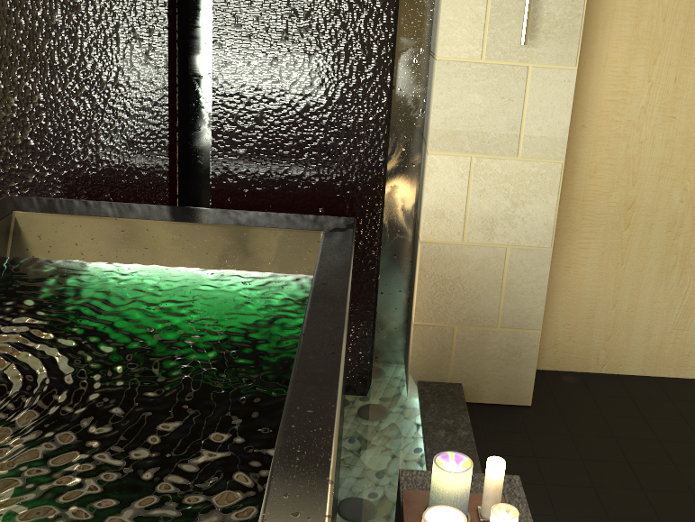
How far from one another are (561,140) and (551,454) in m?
1.05

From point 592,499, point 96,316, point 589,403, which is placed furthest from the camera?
point 589,403

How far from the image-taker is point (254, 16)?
2.55 metres

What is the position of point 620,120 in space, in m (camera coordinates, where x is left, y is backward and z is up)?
(-1.02, -2.92, 0.52)

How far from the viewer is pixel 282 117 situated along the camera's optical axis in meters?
2.65

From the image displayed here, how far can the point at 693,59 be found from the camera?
2.84m

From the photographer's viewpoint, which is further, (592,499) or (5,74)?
(5,74)

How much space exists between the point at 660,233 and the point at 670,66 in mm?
640

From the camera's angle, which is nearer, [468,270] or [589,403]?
[468,270]

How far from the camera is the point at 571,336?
3198 millimetres

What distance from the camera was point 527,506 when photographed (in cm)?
202

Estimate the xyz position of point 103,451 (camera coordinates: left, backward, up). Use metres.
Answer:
(0.41, -1.38, -0.32)

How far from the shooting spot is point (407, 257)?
10.1 feet

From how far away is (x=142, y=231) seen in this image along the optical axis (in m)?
2.31

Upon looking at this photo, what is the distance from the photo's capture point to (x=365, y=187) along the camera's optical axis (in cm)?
272

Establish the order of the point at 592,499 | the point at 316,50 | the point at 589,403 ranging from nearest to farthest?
the point at 592,499, the point at 316,50, the point at 589,403

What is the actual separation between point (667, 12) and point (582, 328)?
1.25 meters

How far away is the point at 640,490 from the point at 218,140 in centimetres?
176

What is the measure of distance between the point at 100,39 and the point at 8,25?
0.29 metres

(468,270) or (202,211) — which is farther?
(468,270)

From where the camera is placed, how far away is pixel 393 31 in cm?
256

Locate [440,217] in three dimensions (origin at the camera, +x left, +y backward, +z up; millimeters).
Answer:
(-320, -2725, 149)

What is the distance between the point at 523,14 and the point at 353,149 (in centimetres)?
70
